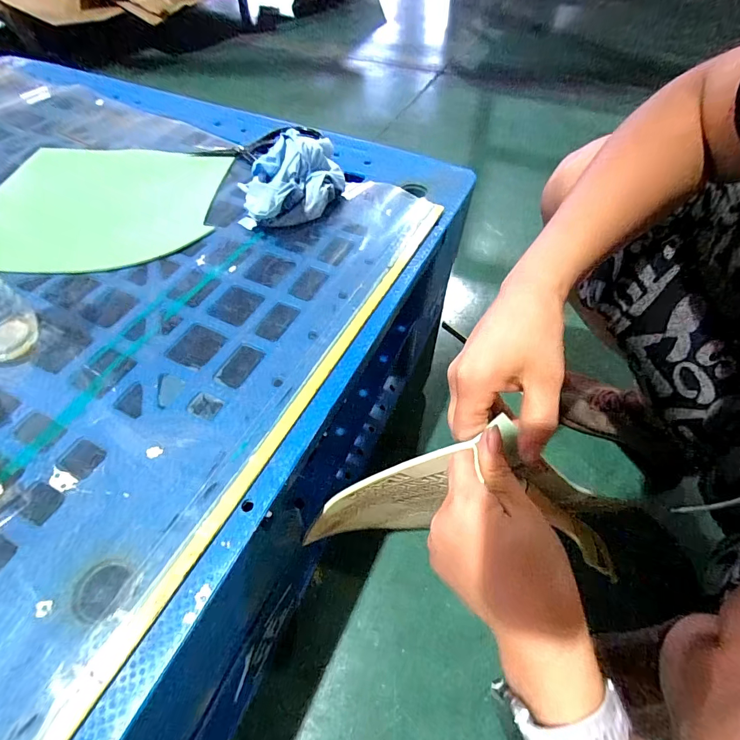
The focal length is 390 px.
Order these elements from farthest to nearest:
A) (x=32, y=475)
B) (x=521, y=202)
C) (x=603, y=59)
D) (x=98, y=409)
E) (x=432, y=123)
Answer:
(x=603, y=59), (x=432, y=123), (x=521, y=202), (x=98, y=409), (x=32, y=475)

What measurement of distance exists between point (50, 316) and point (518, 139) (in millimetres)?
1271

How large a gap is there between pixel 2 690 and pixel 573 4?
9.754ft

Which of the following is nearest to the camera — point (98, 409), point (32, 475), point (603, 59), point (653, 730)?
point (32, 475)

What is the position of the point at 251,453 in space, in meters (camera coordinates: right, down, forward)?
(-0.091, 0.064, 0.301)

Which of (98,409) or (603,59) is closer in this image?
(98,409)

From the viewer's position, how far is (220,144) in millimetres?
569

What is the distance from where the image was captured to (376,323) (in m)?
0.377

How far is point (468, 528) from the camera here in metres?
0.217

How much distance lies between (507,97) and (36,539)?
5.303 ft

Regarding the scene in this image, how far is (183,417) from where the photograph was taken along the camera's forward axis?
321 millimetres

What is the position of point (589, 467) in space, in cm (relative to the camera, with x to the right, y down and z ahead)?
(33.4, 14.9, 59.6)

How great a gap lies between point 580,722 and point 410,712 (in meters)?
0.355

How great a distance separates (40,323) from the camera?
1.219 feet

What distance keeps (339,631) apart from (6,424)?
41.7 cm

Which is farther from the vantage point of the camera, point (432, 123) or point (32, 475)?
point (432, 123)

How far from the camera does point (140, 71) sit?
1568mm

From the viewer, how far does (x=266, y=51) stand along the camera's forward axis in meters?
1.560

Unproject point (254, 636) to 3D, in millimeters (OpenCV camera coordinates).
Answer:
(-129, 298, 438)

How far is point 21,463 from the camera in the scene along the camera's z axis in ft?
0.978

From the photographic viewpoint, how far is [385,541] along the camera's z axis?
1.782ft

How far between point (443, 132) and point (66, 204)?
43.69 inches
